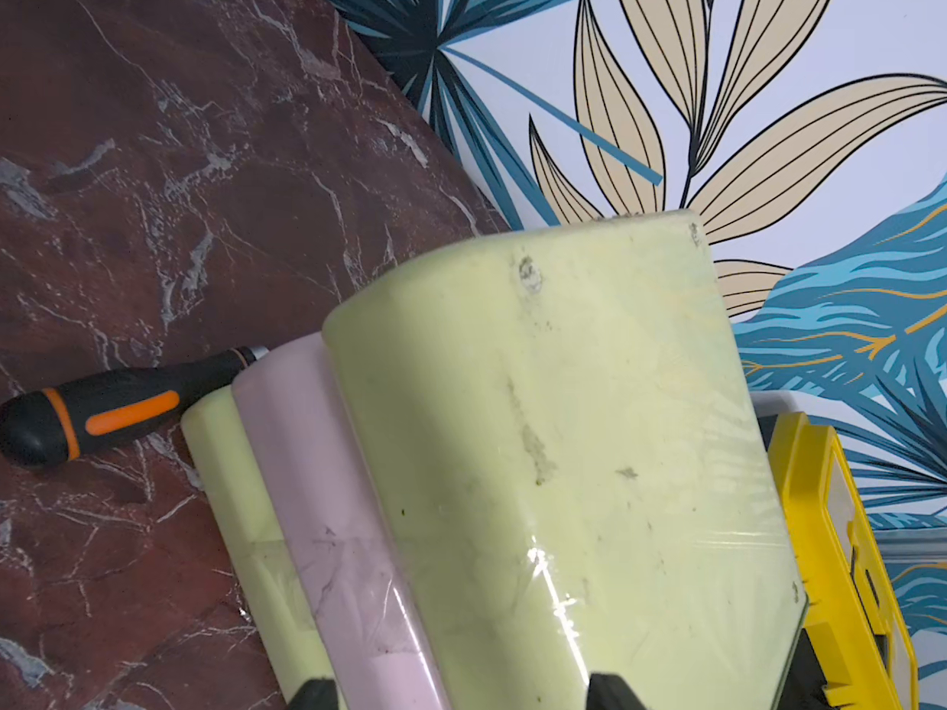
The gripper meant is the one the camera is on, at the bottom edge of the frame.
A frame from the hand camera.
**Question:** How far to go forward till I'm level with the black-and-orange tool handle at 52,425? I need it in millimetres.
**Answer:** 133 millimetres.

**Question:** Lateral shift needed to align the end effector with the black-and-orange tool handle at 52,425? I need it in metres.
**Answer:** 0.177 metres left.

